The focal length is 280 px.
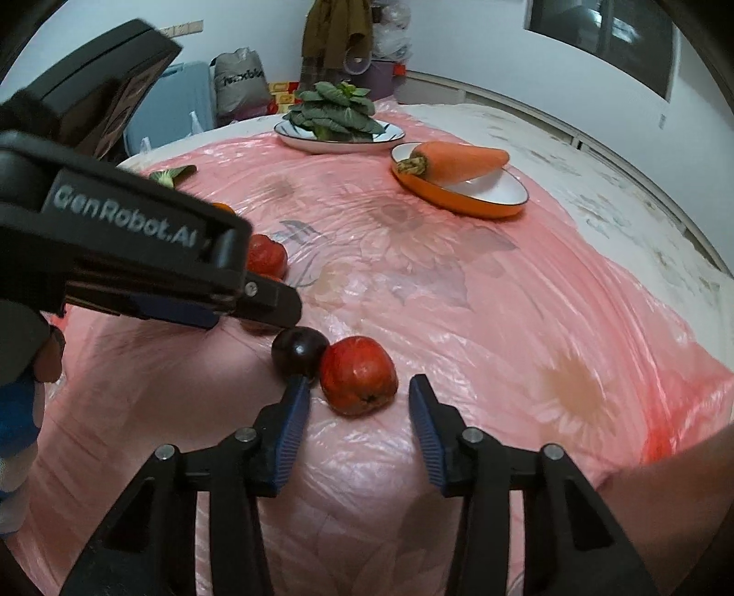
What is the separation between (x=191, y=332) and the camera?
0.466 ft

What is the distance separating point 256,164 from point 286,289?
231mm

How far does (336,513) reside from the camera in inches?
3.60

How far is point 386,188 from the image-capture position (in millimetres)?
260

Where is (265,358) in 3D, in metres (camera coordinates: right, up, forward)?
(-0.049, -0.027, 0.140)

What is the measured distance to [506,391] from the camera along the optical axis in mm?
132

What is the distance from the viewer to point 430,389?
107 millimetres

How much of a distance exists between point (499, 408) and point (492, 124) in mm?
805

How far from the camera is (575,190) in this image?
38.3 centimetres

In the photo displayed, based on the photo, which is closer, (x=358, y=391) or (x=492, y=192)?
(x=358, y=391)

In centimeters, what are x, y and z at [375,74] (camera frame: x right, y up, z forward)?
(11.3, 160.7, 144.9)

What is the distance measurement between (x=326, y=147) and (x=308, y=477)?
33.1 centimetres

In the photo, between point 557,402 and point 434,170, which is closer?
point 557,402

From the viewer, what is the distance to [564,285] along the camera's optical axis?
19.1 cm

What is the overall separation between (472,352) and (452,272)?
63mm

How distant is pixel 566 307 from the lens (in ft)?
0.572

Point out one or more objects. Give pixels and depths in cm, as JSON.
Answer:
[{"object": "end red fruit", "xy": [359, 382], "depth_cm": 11.0}, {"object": "slippery pink plastic sheet", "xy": [505, 312], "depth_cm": 16.7}, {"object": "floral bed", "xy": [556, 164], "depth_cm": 47.9}, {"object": "orange bowl", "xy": [464, 195], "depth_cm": 23.6}, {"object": "dark plum", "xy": [298, 351], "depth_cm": 12.5}, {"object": "carrot", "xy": [459, 158], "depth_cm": 25.5}]

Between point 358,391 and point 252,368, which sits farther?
point 252,368
